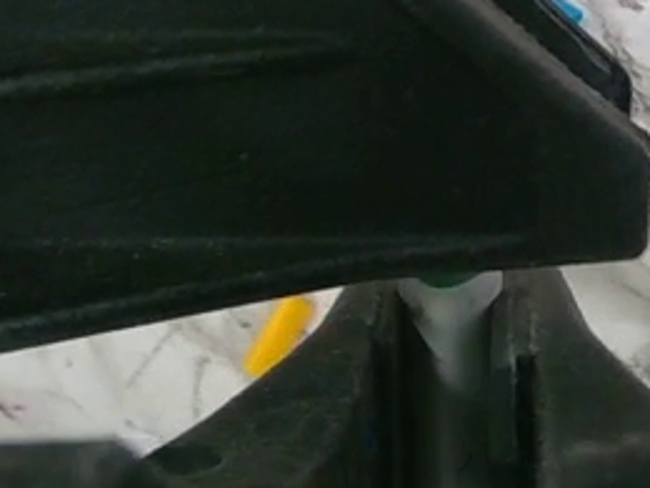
Question: Work out how far the spot at 313,389 is from the camera's viewpoint. Round it. Tell me briefly.
Answer: 0.09 metres or so.

Question: depth from camera for the spot at 133,61
Round it. Tell me briefly.
Answer: 0.09 metres.

Question: The spot at 496,161 is how far from the camera? Round it. Tell me briefly.
Answer: 0.10 metres.

Question: distance from camera to the spot at 213,181? Round it. Tell me briefly.
Answer: Its depth is about 0.10 metres.

Question: So how far away from us is the spot at 296,6 in this picture? Round it. Tell me briefly.
Answer: It's about 0.09 metres away.

Question: What is the distance between the camera and the spot at 151,28? Round it. Tell me briefly.
Answer: Its depth is about 0.09 metres.

